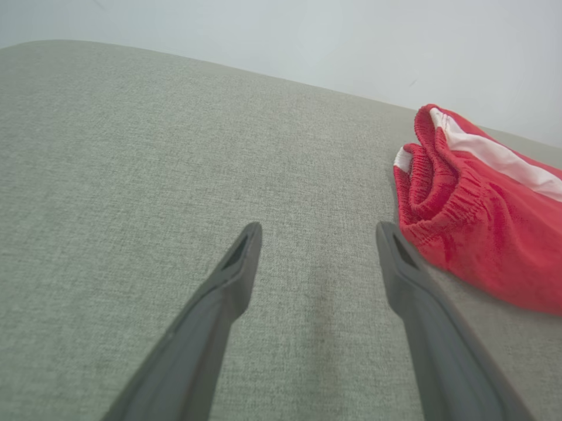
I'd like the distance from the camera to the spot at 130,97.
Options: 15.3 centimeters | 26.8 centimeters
26.8 centimeters
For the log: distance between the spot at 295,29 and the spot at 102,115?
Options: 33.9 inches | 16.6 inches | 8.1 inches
16.6 inches
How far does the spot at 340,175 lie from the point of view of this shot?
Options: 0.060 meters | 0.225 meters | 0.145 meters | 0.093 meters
0.225 meters
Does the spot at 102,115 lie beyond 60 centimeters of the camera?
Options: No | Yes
No
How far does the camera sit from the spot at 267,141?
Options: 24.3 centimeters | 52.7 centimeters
24.3 centimeters
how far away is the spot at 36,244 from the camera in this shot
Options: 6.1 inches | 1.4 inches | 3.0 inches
6.1 inches
